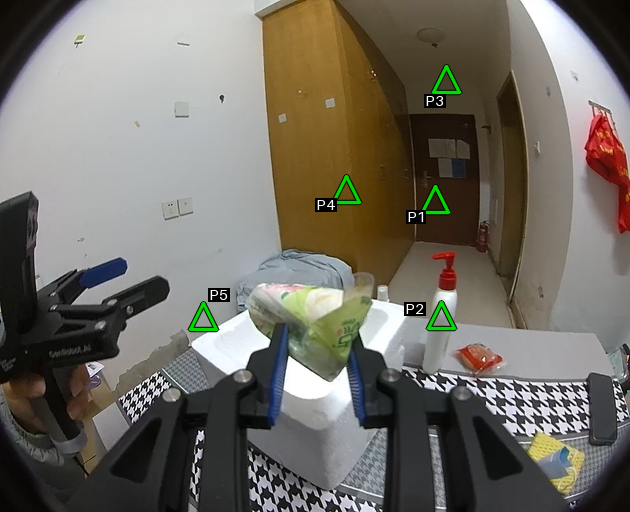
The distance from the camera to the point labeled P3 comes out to 2.42 m.
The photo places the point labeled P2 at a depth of 0.31 m.
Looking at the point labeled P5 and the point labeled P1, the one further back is the point labeled P1.
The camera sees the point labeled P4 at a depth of 1.38 m.
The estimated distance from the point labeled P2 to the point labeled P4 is 1.20 m.
